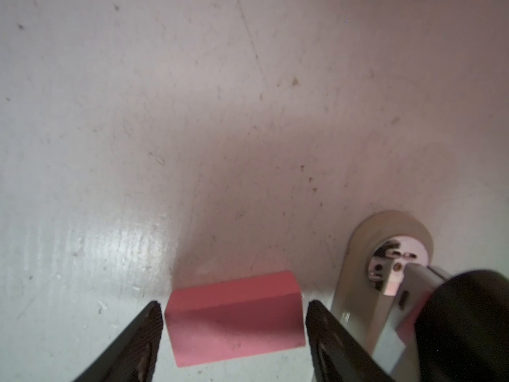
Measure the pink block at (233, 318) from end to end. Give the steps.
Actual size ≈ 6.0 cm
Opposite edges: (168, 330), (302, 307)
Size in the image = √((302 - 168)² + (330 - 307)²) = 136 px
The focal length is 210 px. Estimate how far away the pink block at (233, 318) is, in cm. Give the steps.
Depth = focal length × actual size / size in the image = 210 × 6.0 / 136 = 9.3 cm
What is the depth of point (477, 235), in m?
0.110
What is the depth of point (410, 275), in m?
0.086
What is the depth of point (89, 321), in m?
0.109
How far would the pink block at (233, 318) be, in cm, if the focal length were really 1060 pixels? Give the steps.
Depth = focal length × actual size / size in the image = 1060 × 6.0 / 136 = 46.8 cm
